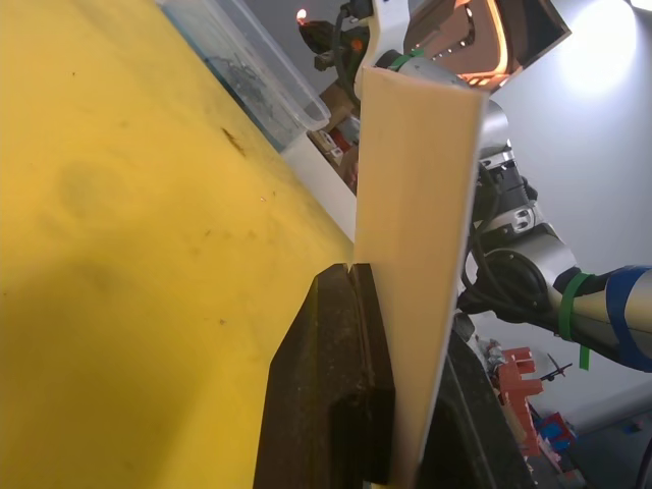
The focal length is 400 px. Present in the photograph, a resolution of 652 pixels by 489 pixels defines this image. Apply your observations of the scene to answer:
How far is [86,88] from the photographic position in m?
0.21

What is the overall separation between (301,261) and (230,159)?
3.75 inches

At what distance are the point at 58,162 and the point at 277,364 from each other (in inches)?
6.11

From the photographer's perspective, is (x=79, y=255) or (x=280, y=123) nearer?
(x=79, y=255)

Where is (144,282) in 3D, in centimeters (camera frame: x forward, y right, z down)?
(16.3, -7.4, 1.5)

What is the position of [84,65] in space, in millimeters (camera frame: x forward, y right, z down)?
(224, -137, -102)

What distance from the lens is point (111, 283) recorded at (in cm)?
15.0

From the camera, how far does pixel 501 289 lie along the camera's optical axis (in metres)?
0.38

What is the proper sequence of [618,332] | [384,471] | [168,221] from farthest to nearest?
[618,332]
[168,221]
[384,471]

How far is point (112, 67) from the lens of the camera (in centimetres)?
24.8

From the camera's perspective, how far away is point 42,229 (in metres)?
0.14

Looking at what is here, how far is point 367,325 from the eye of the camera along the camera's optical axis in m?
0.07

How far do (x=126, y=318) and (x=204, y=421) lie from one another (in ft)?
0.15

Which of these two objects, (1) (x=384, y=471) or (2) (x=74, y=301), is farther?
(2) (x=74, y=301)

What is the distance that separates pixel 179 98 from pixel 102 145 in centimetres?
12.2

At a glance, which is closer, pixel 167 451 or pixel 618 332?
pixel 167 451

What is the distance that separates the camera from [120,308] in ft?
0.48

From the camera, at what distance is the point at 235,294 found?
20.6 cm

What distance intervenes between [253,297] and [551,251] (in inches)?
11.06

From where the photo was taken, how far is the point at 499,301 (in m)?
0.38

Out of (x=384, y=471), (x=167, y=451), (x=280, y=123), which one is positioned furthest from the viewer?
(x=280, y=123)

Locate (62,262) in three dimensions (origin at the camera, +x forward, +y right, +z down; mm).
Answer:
(139, -92, 6)

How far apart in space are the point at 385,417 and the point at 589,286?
33.8cm
